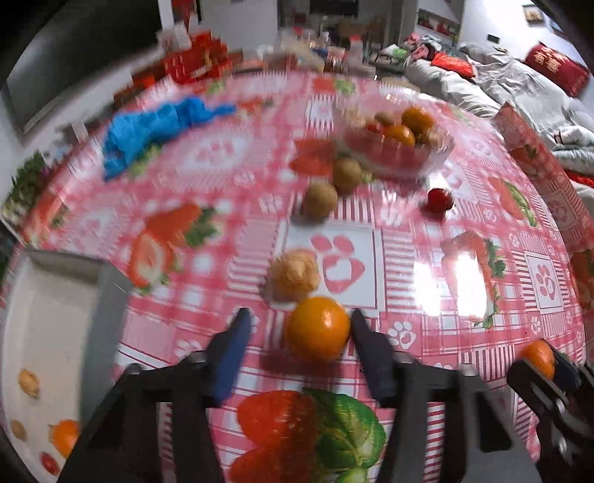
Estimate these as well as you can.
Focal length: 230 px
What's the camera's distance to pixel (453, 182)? 20.2 cm
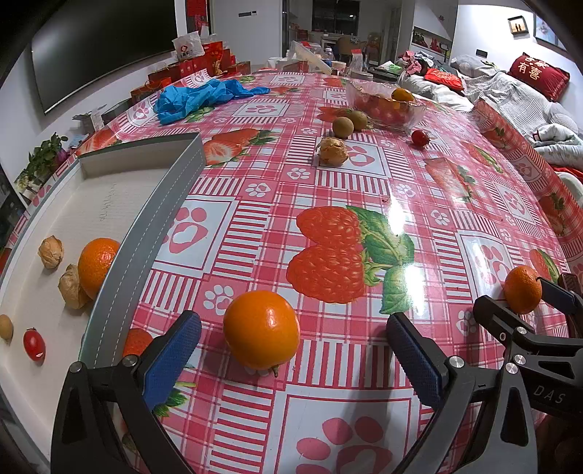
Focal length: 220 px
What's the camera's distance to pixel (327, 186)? 18.1 cm
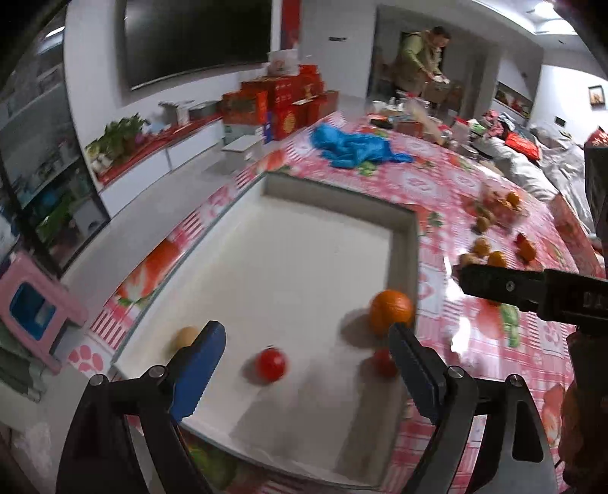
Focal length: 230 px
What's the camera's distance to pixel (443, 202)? 35.8 cm
